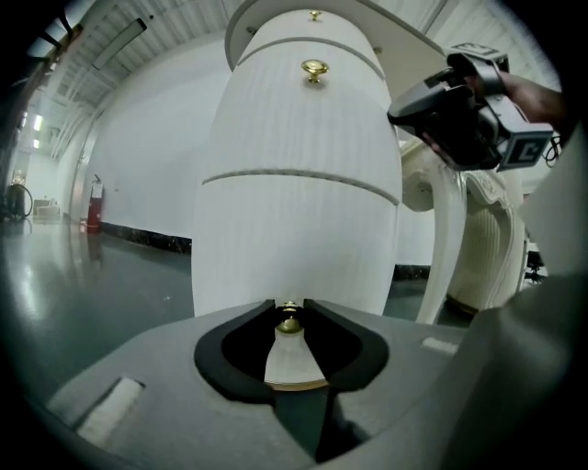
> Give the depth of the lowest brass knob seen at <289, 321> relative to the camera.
Its depth is about 4.1 inches.
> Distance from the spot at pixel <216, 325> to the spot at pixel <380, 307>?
roughly 7.1 inches
